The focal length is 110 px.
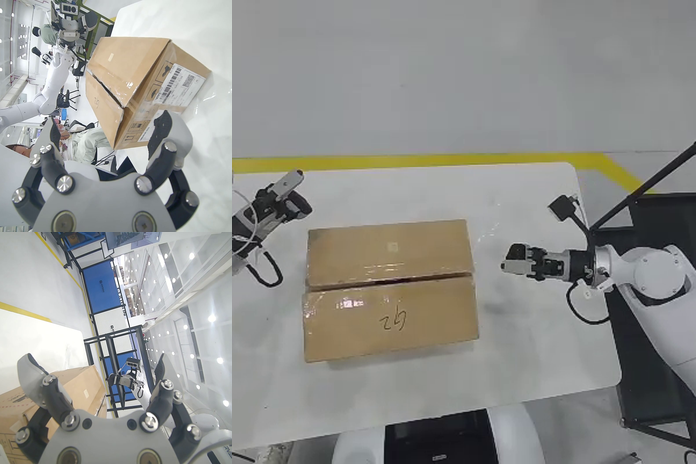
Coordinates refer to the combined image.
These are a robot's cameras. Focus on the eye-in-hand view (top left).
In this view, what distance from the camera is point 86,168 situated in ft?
1.55

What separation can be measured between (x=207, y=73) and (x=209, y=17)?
14.8cm

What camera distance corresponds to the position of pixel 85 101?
108.52 inches

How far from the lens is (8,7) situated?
3543 millimetres

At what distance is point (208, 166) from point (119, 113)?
0.750ft

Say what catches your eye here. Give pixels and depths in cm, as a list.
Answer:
- box (126, 72): 19.7 cm

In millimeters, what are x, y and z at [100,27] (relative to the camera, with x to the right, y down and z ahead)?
(-256, -1404, 1538)

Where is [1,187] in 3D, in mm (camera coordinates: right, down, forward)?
(-311, 199, 242)

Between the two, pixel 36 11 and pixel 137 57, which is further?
pixel 36 11

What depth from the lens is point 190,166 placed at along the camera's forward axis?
0.844 feet

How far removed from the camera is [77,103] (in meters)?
3.34

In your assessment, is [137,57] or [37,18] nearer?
[137,57]

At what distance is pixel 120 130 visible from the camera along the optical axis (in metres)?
0.22

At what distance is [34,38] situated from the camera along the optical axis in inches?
170.09

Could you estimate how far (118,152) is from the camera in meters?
0.92

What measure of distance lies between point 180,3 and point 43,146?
48.6 cm

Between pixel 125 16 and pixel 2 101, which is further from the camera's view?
pixel 2 101

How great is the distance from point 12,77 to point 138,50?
7.19m
